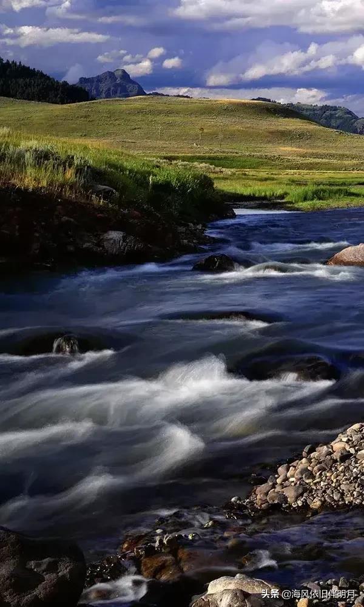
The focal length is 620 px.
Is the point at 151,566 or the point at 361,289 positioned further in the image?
the point at 361,289

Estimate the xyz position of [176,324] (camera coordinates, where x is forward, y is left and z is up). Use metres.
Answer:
(14.06, 0.12, -0.48)

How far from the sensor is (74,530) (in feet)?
21.2

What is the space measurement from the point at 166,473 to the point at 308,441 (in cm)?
199

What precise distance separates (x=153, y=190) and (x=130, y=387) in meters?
17.6

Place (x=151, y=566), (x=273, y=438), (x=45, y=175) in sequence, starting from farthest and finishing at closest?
(x=45, y=175) → (x=273, y=438) → (x=151, y=566)

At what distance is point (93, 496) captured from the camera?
23.7 feet

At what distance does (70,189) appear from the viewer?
20734 mm

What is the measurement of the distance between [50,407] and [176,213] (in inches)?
690

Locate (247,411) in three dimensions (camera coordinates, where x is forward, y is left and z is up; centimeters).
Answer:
(934, -100, -163)

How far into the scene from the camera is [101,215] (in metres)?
19.6

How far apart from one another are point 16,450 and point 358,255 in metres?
15.0

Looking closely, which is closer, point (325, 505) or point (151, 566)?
point (151, 566)

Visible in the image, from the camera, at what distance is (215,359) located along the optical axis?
37.9 ft

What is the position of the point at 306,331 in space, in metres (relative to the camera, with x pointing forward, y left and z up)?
(13.32, -2.68, -0.60)

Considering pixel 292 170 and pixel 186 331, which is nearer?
pixel 186 331

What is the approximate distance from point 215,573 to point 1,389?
6.18 m

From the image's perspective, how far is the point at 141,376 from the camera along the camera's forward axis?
36.3ft

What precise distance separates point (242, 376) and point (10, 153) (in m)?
14.2

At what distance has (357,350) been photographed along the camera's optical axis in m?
11.8

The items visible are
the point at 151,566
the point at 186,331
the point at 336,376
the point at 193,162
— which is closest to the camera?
the point at 151,566

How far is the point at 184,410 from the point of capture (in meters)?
9.51

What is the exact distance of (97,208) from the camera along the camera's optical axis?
19.9m
